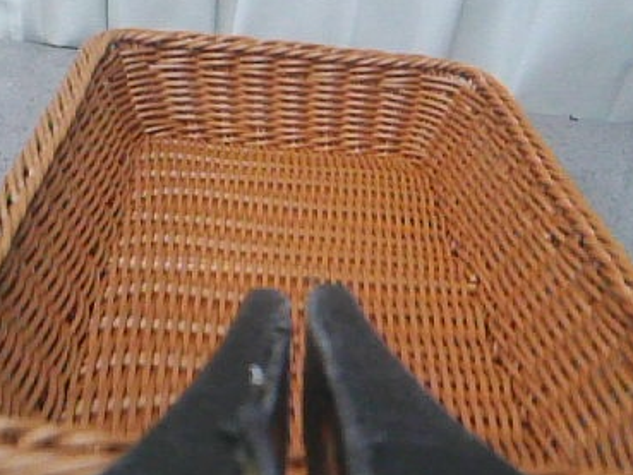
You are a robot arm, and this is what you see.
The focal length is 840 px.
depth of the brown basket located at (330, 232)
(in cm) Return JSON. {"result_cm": 42.8}
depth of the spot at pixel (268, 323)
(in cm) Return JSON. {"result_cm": 9.5}
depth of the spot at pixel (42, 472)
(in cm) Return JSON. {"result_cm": 20.7}
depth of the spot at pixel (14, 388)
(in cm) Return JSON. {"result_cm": 27.2}
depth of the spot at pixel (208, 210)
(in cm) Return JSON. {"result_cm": 42.7}
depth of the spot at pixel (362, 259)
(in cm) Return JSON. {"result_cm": 41.1}
